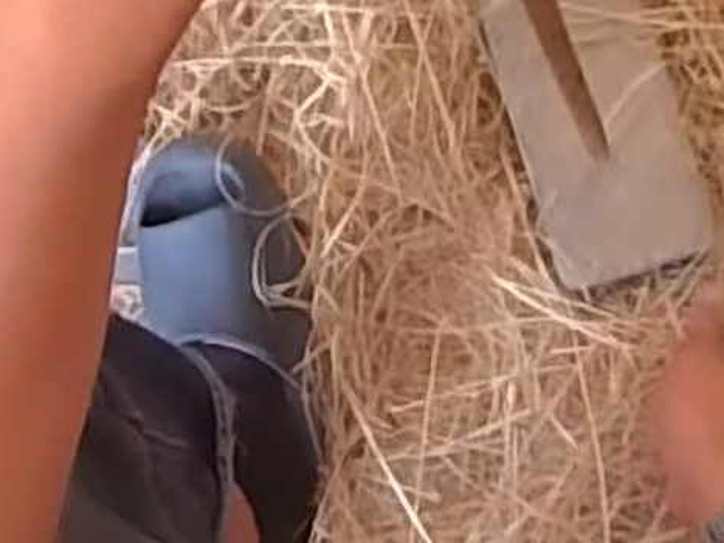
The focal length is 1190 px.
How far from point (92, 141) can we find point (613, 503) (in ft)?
1.816

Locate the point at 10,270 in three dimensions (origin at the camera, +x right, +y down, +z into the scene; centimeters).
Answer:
(-8.7, 0.0, 29.9)

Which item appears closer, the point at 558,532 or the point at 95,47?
the point at 95,47

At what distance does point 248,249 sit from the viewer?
2.689 ft

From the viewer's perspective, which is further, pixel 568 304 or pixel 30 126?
pixel 568 304

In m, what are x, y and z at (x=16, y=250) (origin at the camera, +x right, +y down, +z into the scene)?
(-0.085, -0.005, 0.298)

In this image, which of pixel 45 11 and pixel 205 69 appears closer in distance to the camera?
pixel 45 11

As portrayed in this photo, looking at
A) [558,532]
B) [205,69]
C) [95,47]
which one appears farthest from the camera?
[205,69]

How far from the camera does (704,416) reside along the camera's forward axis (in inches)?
24.38

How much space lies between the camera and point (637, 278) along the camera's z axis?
2.675 ft

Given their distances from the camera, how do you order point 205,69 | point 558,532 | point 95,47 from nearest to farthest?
1. point 95,47
2. point 558,532
3. point 205,69

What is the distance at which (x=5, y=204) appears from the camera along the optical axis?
293 millimetres

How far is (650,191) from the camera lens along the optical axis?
30.59 inches

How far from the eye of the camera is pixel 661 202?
0.777 m

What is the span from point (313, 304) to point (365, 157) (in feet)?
0.350

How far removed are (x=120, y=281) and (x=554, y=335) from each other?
0.327 metres

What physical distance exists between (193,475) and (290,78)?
31.1 cm

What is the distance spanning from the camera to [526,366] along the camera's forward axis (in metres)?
0.806

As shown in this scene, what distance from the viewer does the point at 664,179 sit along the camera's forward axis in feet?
2.546

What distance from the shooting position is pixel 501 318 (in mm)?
810

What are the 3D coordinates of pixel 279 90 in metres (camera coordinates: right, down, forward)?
(-0.057, -0.124, 0.834)

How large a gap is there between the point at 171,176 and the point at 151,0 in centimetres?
56.5
